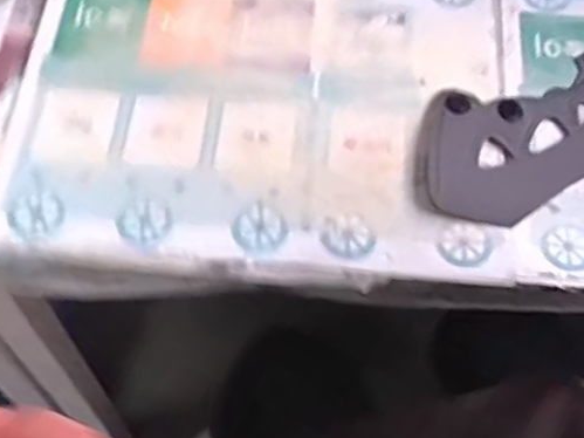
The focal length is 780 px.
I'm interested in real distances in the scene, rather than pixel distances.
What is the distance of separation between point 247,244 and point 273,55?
7.31 inches

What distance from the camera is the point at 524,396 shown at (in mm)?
724

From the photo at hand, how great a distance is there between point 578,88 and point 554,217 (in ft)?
0.433

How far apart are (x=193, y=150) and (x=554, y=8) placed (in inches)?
14.13

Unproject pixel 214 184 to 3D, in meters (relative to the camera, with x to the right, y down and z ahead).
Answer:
(-0.058, -0.026, 0.588)

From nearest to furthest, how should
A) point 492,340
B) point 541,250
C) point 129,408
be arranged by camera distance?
point 541,250
point 492,340
point 129,408

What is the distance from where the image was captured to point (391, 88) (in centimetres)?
64.9

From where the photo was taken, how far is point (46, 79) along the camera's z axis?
63.6 centimetres

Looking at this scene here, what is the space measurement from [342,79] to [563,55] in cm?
20.1

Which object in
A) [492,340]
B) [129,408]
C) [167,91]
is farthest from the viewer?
[129,408]

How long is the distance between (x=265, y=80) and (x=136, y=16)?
0.137 m

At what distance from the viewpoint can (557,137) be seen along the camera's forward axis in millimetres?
622

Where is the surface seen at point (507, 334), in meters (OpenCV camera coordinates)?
(0.222, 0.119, 0.797)

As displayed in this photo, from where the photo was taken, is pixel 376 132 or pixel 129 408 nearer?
pixel 376 132

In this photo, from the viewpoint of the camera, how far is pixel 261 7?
695 mm

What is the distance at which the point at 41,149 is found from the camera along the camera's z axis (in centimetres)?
60.1

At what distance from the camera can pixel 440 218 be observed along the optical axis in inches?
22.68

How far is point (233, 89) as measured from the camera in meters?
0.639

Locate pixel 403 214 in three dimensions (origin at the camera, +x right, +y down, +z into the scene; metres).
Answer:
(0.083, -0.003, 0.581)

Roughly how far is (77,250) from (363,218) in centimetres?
20.8

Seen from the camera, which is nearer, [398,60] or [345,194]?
[345,194]

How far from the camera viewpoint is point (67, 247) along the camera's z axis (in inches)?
21.96

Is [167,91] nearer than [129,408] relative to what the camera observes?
Yes
